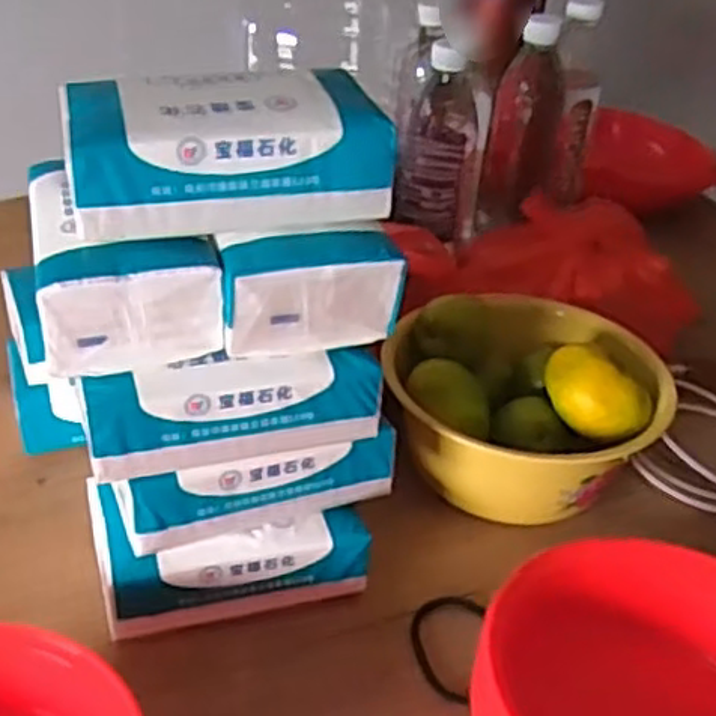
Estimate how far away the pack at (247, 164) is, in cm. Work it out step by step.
Endpoints: (64, 162), (396, 141)
True size ~ 17.0 cm
Apparent size = sqrt((396 - 64)**2 + (162 - 141)**2) = 333 px
Focal length ~ 930 px
Distance from the camera = focal length * true size / apparent size = 930 * 17.0 / 333 = 47.5 cm
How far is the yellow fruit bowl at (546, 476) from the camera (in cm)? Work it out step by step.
Endpoints: (385, 386), (677, 388)
True size ~ 20.0 cm
Apparent size = sqrt((677 - 385)**2 + (388 - 386)**2) = 292 px
Distance from the camera = focal length * true size / apparent size = 930 * 20.0 / 292 = 63.7 cm
